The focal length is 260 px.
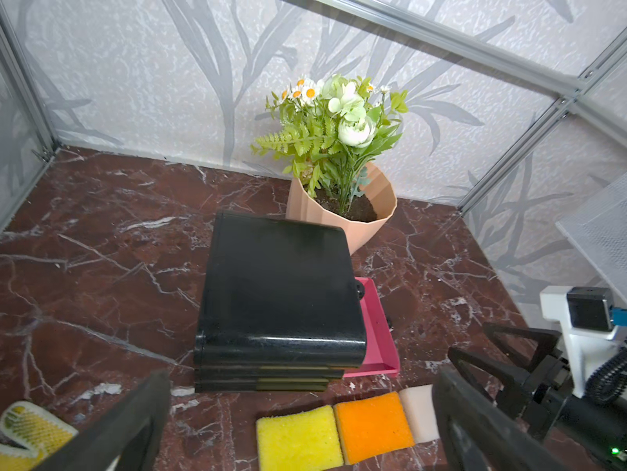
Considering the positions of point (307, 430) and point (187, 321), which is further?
point (187, 321)

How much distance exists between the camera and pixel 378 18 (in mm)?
488

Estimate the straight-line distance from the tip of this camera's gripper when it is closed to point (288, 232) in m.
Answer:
0.28

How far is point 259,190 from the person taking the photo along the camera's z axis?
2.178 feet

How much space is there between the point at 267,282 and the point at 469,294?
0.59m

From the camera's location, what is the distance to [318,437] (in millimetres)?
379

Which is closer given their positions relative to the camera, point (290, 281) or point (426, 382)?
point (290, 281)

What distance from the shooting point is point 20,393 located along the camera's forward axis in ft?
1.01

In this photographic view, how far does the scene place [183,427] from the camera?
0.35m

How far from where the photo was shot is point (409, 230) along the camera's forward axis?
29.97 inches

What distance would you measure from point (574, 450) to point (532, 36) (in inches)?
30.82

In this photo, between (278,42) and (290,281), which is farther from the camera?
(278,42)

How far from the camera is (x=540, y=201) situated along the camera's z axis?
2.494 ft

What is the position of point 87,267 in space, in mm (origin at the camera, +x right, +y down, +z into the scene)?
(-380, 50, 422)

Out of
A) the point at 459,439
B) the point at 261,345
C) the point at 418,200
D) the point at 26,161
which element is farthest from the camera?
the point at 418,200

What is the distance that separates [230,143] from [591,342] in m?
0.69

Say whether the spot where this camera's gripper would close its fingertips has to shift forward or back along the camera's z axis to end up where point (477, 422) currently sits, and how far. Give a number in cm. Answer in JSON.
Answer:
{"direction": "back", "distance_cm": 2.2}

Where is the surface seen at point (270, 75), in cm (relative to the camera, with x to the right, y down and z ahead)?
(-9.4, -32.3, 56.4)

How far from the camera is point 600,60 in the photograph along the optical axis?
64.3cm

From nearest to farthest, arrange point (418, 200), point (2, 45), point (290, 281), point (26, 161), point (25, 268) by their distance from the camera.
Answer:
point (290, 281)
point (25, 268)
point (2, 45)
point (26, 161)
point (418, 200)

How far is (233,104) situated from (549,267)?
88.8 cm

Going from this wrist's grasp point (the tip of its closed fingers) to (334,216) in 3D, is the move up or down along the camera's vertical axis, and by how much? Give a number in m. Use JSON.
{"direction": "up", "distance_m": 0.079}

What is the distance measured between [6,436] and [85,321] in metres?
0.13

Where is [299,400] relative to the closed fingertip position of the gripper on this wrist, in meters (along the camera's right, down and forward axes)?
(-0.018, 0.192, 0.321)

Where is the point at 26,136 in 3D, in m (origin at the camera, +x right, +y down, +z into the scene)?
(-0.598, -0.194, 0.512)

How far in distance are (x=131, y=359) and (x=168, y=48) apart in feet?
1.71

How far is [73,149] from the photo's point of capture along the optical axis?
1.799ft
